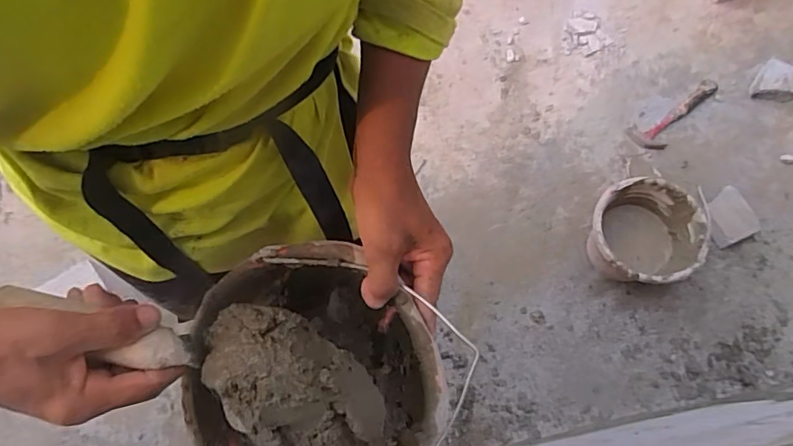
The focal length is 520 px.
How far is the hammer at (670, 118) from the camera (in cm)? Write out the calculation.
Opposite edges: (633, 141), (718, 87)
Actual size parallel to the image plane: about 26.8 cm
Size in the image = sqrt((718 - 633)^2 + (141 - 87)^2) = 101 px
Depth = focal length * actual size / size in the image = 520 * 26.8 / 101 = 138.0 cm
